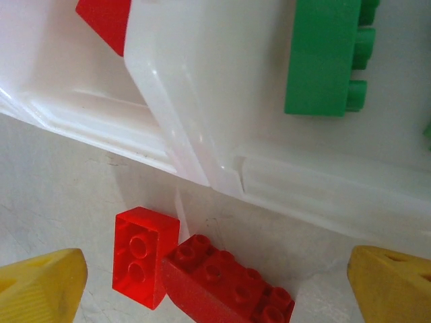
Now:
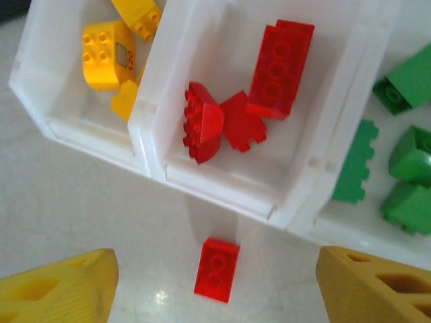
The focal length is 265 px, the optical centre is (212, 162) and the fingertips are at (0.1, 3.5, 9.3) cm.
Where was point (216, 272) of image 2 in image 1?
[138, 261]
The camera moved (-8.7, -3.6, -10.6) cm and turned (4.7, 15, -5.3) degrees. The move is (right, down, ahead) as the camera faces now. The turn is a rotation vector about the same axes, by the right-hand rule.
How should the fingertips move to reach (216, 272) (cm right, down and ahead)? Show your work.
Match in image 1: (138, 261)
Lens distortion: small
With the camera's turn undone = (138, 261) rotated by (-4.7, -15, 5.3) degrees = (39, 289)
Shift in x = 39 - 216 = -177 px
Pixels from centre = 39 - 212 = -173 px
Depth = (focal length * move right - pixels from centre * move ahead) / shift = (265 * (-8.7) - (-173) * (-10.6)) / (-177) = (-2305.5 - 1833.8) / (-177) = -4139.3 / (-177) = 23.4 cm
Right of the camera = (x - centre x) * depth / focal length = (216 - 212) * 23.4 / 265 = 0.4 cm
Down from the camera = (y - centre y) * depth / focal length = (272 - 162) * 23.4 / 265 = 9.7 cm
From the fingertips = (right, down, depth) - fingertips = (0.4, 9.7, 23.4) - (0.1, 3.5, 9.3) = (0.3, 6.2, 14.1) cm
Between the fingers? no
